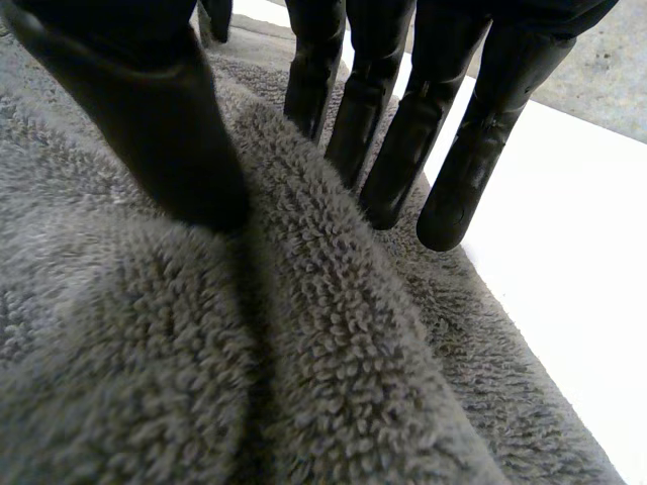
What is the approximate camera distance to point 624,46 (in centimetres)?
48.5

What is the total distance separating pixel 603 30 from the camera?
48.9 cm

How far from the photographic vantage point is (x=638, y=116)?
502 mm

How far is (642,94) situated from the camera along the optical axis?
0.492 meters

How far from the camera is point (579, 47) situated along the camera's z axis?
0.507m

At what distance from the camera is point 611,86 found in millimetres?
505

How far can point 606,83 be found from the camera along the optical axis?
507 millimetres

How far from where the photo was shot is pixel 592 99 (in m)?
0.520

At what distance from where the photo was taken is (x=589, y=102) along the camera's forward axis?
52.3 cm
